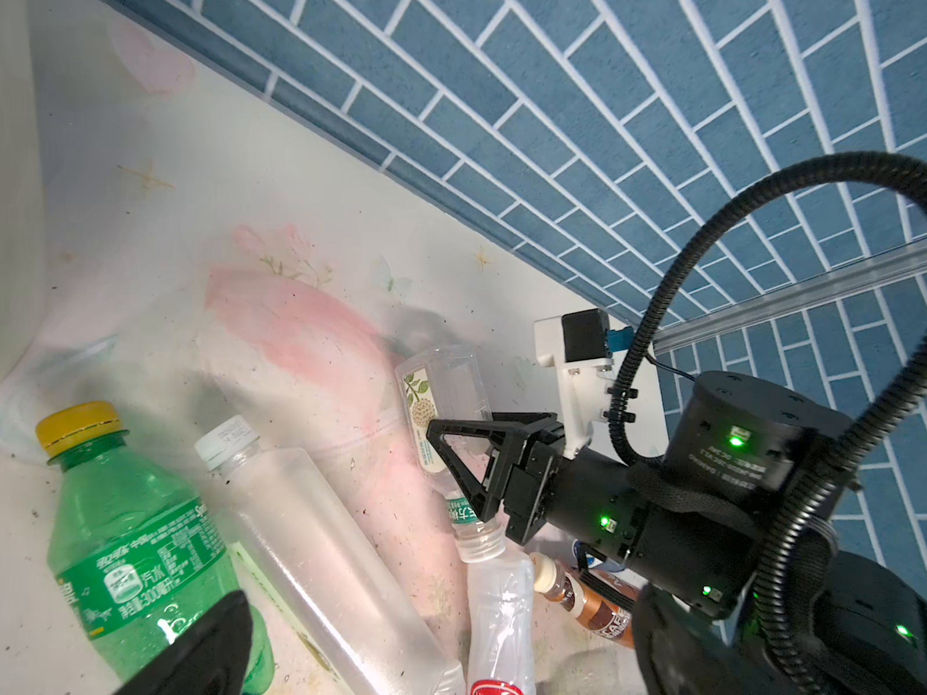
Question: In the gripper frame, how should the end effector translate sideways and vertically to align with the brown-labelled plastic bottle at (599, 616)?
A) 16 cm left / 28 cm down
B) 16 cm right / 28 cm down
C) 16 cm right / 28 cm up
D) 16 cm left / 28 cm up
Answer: B

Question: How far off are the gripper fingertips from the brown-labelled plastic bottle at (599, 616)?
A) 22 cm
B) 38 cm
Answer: B

